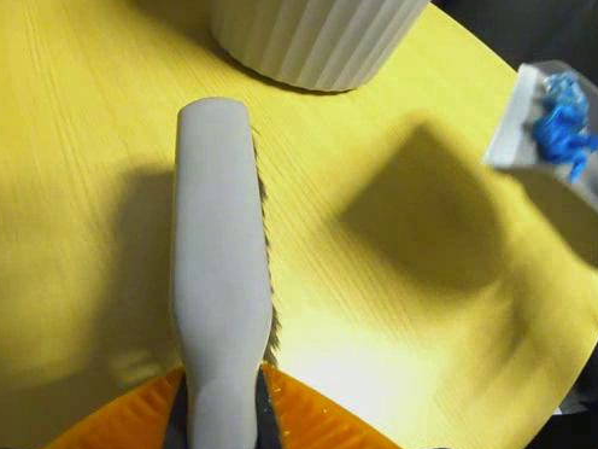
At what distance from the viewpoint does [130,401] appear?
4.19 inches

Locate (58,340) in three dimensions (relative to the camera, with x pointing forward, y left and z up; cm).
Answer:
(14.9, 11.0, -6.5)

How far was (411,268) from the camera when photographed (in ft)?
0.790

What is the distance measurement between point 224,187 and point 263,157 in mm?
101

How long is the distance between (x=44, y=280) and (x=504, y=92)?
525 mm

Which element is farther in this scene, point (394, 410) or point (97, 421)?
point (394, 410)

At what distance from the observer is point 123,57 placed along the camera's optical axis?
0.771 feet

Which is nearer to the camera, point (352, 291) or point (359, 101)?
point (352, 291)

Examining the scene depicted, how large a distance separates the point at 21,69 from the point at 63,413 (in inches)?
9.97

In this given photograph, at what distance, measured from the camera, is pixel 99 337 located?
0.520ft

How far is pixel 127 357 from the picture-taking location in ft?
0.524

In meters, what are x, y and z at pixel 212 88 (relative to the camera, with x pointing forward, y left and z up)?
(0.250, 0.058, 0.108)

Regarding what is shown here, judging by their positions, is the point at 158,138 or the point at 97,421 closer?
the point at 97,421

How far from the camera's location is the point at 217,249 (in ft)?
0.432

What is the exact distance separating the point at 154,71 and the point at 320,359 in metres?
0.237

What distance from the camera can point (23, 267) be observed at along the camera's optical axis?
15.5cm

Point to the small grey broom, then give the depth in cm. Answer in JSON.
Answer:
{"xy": [220, 242], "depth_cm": 13.3}

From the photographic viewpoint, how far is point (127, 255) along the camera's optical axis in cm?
18.1
